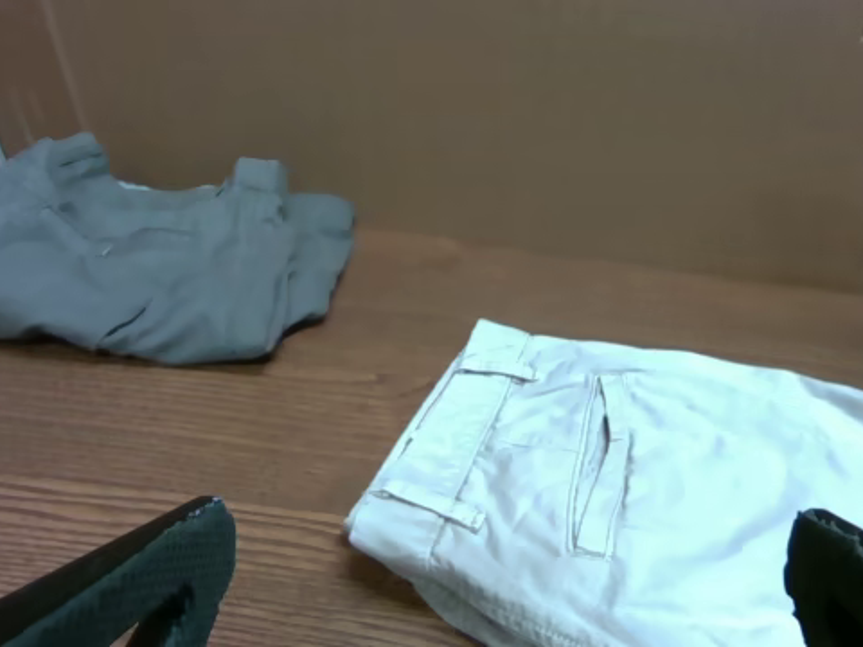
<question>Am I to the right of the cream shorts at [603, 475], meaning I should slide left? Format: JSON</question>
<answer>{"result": false}</answer>
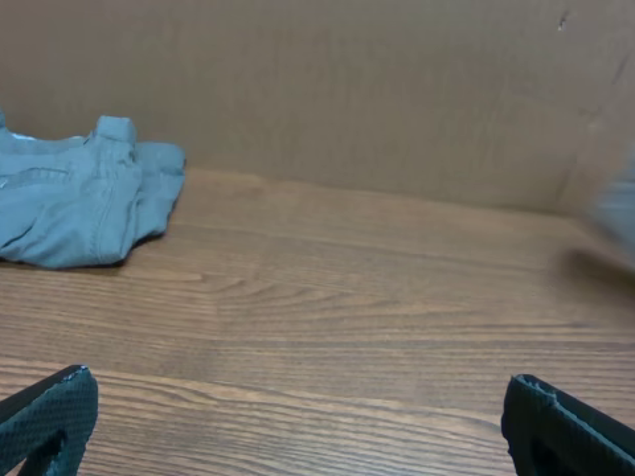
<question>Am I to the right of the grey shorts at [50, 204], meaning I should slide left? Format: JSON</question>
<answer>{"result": true}</answer>
